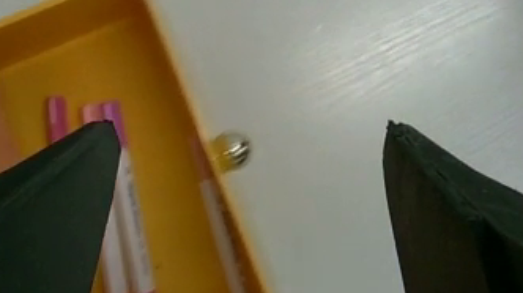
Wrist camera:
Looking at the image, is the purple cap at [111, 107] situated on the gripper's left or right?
Left.
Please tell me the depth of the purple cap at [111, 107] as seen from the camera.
About 376 mm.
